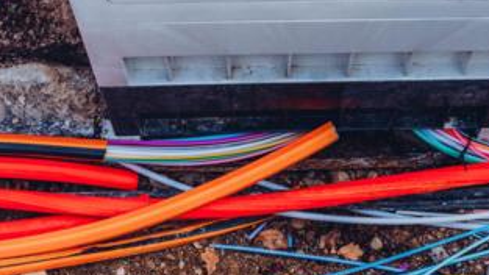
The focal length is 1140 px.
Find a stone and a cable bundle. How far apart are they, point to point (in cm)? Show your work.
Stone: pixel (35, 100), depth ~ 204.3 cm
Cable bundle: pixel (197, 149), depth ~ 195.5 cm
Gap across the image ~ 31.1 cm
Depth gap = 204.3 - 195.5 = 8.8 cm
Total distance = sqrt(gap across the image**2 + depth gap**2) = sqrt(31.1**2 + 8.8**2) = 32.3 cm
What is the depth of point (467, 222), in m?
2.00
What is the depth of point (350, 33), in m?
1.75
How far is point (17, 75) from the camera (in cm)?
205.9
